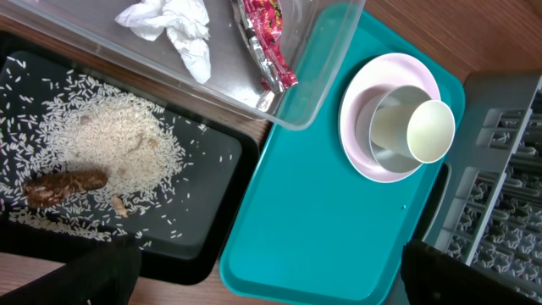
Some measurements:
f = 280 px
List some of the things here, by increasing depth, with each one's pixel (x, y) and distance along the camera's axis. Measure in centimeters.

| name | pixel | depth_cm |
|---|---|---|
| crumpled white tissue | [185, 22] | 24.9 |
| brown food piece | [47, 191] | 26.5 |
| clear plastic bin | [91, 26] | 27.3 |
| white rice pile | [93, 124] | 28.5 |
| red snack wrapper | [265, 16] | 30.2 |
| brown food piece | [117, 203] | 30.6 |
| white paper cup | [413, 125] | 31.7 |
| black baking tray | [183, 264] | 34.1 |
| gray dish rack | [487, 217] | 38.1 |
| pink bowl | [383, 74] | 39.2 |
| teal plastic tray | [308, 228] | 40.1 |

